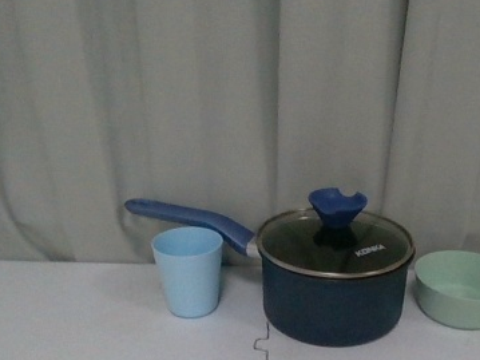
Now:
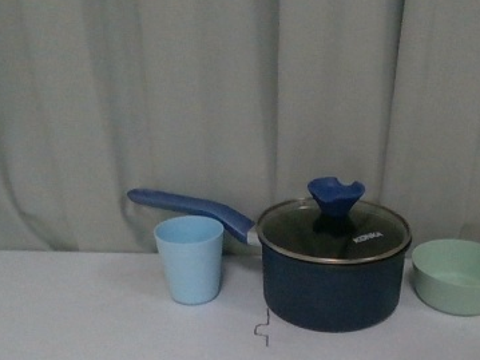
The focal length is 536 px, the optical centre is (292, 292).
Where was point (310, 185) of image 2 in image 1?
[311, 196]
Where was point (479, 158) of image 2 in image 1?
out of view
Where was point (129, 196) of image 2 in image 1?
[126, 206]
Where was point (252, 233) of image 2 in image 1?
[251, 245]
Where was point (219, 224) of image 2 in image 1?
[218, 235]
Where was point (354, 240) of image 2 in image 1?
[357, 253]
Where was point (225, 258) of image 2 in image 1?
[224, 269]
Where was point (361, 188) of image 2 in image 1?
[363, 199]
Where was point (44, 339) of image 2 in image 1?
[39, 354]
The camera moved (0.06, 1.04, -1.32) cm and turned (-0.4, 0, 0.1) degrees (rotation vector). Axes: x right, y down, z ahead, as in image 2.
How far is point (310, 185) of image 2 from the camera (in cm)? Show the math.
In image 1: (311, 196)
Lens distortion: small
Without the rotation = (311, 196) rotated by (0.4, 0, -0.1) degrees = (311, 192)
Disparity in y = 192 − 185 = 7 px, too small to triangulate
Depth ≈ 56.5 cm
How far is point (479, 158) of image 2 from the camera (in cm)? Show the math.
In image 1: out of view, so can't triangulate
Depth ≈ 62.5 cm
